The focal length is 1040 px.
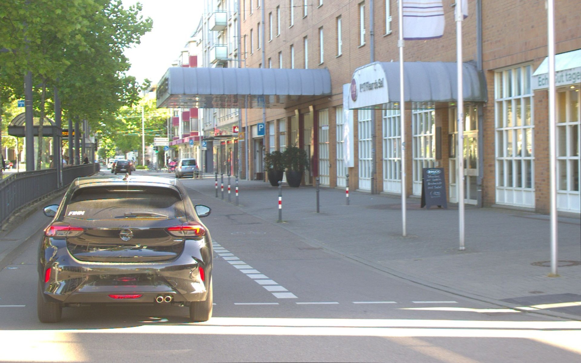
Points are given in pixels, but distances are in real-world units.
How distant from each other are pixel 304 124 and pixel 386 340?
49.5m

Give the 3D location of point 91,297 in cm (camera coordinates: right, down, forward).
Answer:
(-176, 106, 924)

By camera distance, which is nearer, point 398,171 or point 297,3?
point 398,171

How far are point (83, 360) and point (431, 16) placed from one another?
47.8 ft

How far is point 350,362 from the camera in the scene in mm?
8286

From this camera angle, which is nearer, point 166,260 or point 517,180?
point 166,260

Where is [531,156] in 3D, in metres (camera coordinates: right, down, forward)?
(6.23, -0.54, 26.57)

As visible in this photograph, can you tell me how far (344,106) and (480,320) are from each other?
37.3m

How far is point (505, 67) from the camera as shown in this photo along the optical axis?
1109 inches

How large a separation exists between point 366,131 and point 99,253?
3483 cm

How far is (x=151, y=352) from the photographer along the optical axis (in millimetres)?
8582

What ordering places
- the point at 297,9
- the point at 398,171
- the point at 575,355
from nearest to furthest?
1. the point at 575,355
2. the point at 398,171
3. the point at 297,9

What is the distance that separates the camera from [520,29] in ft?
87.9

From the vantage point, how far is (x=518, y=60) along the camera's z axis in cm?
2691

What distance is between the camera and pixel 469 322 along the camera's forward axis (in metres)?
10.5

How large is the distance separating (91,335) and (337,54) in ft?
131

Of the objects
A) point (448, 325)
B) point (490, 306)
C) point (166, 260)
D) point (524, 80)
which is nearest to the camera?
point (166, 260)

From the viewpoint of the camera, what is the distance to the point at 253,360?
26.9 ft

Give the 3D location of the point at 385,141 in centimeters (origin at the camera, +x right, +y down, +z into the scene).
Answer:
(375, -141, 4010)

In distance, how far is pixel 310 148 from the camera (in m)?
51.8

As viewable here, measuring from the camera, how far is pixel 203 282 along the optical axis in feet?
30.9

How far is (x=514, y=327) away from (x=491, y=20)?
19.6m

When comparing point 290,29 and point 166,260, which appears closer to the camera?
point 166,260
